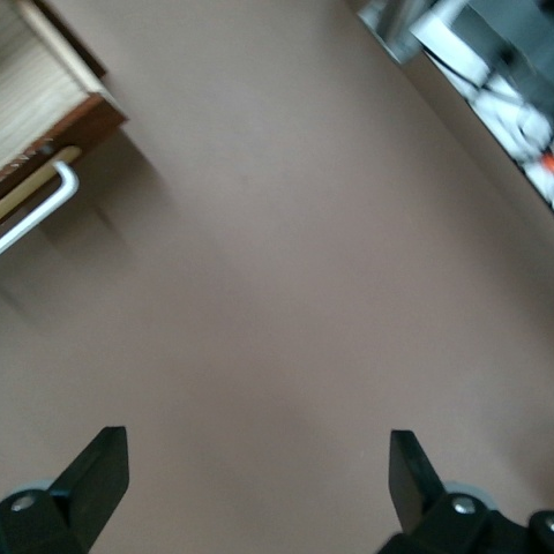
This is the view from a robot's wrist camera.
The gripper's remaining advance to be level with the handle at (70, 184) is 31.3 centimeters.
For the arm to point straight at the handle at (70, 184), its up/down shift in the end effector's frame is 12.2 centimeters up.
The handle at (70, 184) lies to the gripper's left.
